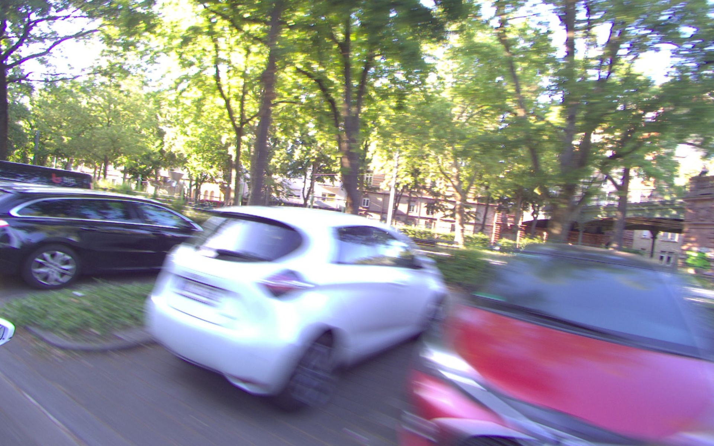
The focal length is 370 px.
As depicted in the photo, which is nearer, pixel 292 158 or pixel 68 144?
pixel 68 144

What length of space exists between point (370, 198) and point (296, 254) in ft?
183

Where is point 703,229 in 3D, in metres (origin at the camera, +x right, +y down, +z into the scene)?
(24.67, -0.23, 26.28)

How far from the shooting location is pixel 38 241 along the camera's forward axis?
5.19 metres

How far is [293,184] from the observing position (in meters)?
61.3

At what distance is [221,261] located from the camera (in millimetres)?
2842

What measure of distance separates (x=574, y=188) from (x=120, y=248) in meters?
13.0

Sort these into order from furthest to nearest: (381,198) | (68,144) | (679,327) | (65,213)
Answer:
(381,198)
(68,144)
(65,213)
(679,327)

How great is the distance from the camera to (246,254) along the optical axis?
3059 millimetres

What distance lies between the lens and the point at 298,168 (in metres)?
51.0

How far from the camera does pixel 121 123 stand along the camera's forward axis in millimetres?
29056

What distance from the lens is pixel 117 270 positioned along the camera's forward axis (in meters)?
6.07

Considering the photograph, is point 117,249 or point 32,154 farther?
point 32,154

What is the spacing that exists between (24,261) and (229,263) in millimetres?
4352

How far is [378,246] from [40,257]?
4.97m

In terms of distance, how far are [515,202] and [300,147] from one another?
91.7 ft

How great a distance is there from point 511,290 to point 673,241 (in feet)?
204

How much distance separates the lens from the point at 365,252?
141 inches

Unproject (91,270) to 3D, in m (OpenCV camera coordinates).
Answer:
(-4.23, 0.57, 5.81)

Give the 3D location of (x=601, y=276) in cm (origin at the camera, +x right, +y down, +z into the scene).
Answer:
(181, 31, 273)

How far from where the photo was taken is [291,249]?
288 centimetres

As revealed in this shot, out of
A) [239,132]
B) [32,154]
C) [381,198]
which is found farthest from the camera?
[381,198]

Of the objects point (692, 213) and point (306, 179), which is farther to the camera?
point (306, 179)
